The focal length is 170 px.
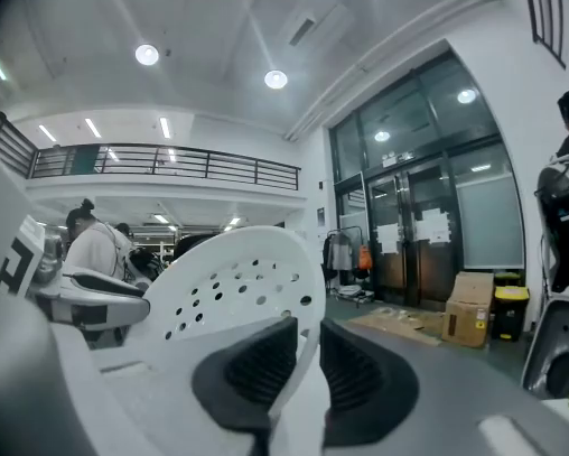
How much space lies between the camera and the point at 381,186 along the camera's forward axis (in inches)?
115.06

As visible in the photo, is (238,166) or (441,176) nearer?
(441,176)

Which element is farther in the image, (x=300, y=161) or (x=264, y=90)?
(x=300, y=161)

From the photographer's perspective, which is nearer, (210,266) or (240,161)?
(210,266)

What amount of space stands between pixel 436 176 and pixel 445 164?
243mm

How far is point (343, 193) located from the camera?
3954 mm

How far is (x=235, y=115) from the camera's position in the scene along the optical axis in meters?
4.25

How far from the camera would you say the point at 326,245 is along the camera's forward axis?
11.602 ft

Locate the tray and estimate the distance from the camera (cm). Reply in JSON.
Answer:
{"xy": [235, 280], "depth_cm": 18.8}

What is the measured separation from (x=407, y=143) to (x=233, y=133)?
4.26 meters

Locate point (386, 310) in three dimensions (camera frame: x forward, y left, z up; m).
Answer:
(2.298, -1.676, -1.392)

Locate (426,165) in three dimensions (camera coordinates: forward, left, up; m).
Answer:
(2.101, -2.275, 1.075)

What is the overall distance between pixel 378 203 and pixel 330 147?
220.2 cm

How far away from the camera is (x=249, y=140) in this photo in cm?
456.0

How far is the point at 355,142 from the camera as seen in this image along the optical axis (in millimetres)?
3599

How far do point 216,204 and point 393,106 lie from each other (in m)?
4.63

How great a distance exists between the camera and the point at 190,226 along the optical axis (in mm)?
6854

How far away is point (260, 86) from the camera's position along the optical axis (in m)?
3.42
